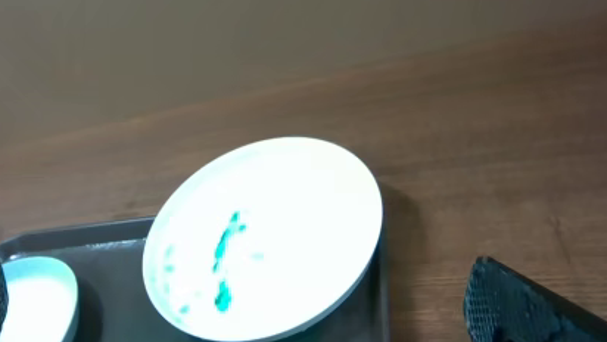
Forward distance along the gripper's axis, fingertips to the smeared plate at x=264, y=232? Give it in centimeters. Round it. The gripper's remaining advance to be level with the smeared plate at x=264, y=232 is 22 centimeters.
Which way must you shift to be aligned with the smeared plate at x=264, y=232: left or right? To grasp the smeared plate at x=264, y=232, the jaws have to slide right.
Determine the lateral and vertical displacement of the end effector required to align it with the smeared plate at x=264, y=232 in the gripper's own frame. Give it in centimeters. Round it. The in-plane displacement from the gripper axis to the smeared plate at x=264, y=232 amounts to 2 centimeters to the right and 17 centimeters down.
